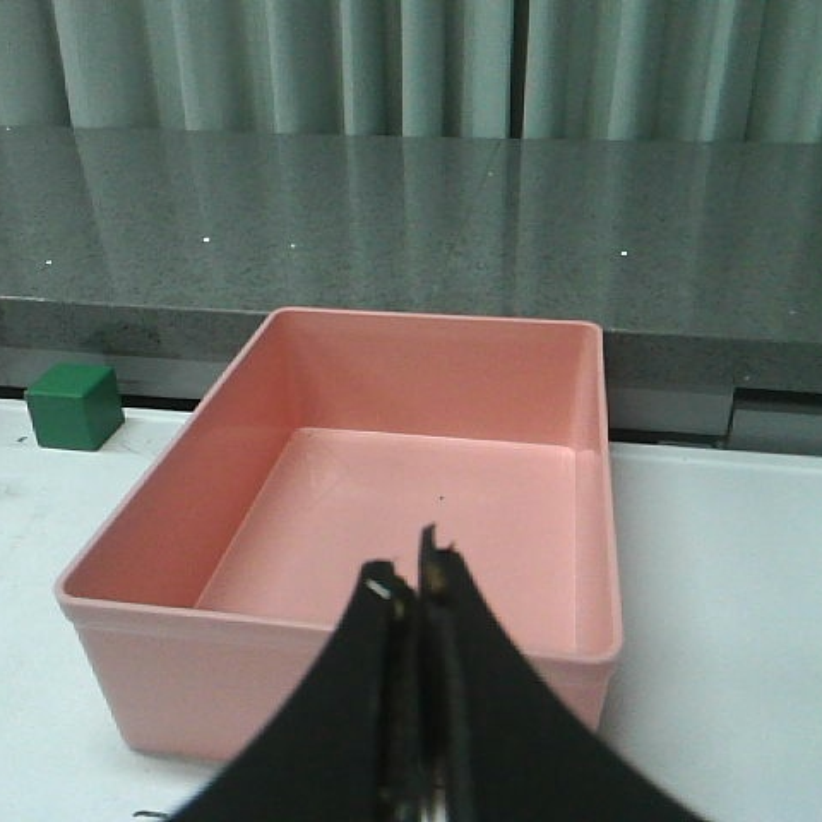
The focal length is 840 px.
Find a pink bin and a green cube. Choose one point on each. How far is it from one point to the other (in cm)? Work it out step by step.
Pink bin: pixel (357, 428), depth ≈ 65.3 cm
Green cube: pixel (74, 406), depth ≈ 62.9 cm
Offset in the image plane ≈ 20.9 cm
Depth offset = 65.3 - 62.9 = 2.4 cm
Distance = √(offset in the image plane² + depth offset²) = √(20.9² + 2.4²) = 21.0 cm
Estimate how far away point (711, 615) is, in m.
0.482
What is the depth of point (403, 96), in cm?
117.9
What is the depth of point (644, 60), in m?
1.091
